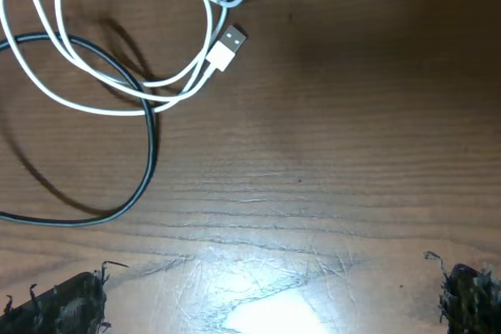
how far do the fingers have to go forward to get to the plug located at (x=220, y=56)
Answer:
15.1 centimetres
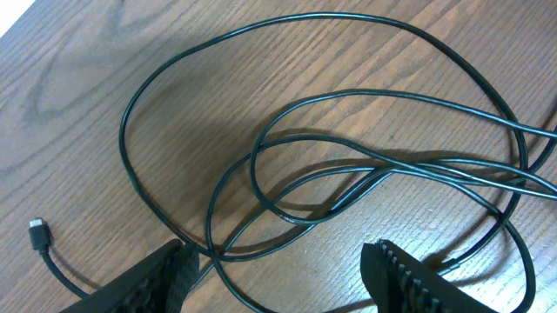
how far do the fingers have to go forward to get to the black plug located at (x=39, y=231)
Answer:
11.8 centimetres
